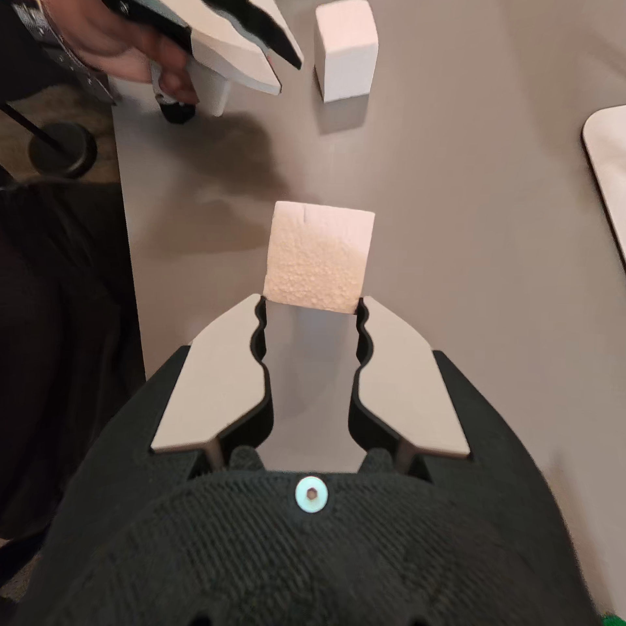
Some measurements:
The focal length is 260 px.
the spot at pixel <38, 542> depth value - 32.0 centimetres
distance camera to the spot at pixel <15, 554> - 31.0 centimetres
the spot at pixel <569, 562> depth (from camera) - 4.6 centimetres
